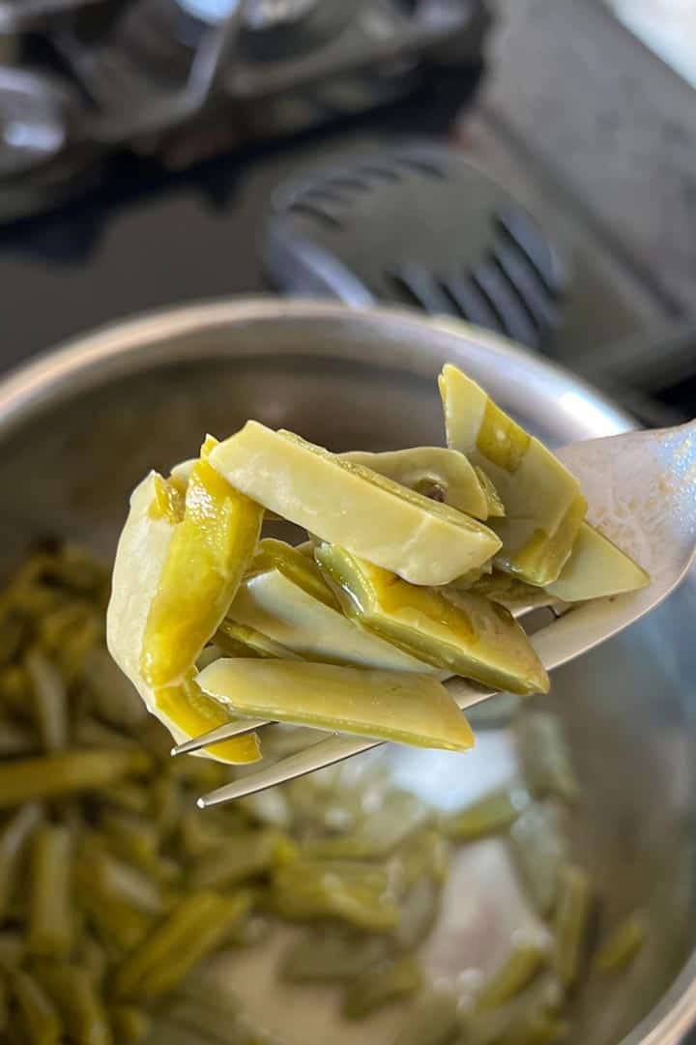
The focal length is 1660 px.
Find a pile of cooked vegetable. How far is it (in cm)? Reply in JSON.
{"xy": [350, 579], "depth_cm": 22.0}
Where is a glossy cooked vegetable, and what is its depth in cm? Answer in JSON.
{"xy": [146, 593], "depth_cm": 21.8}
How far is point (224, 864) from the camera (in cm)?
31.3
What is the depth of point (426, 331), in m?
0.314
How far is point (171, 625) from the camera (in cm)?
21.3
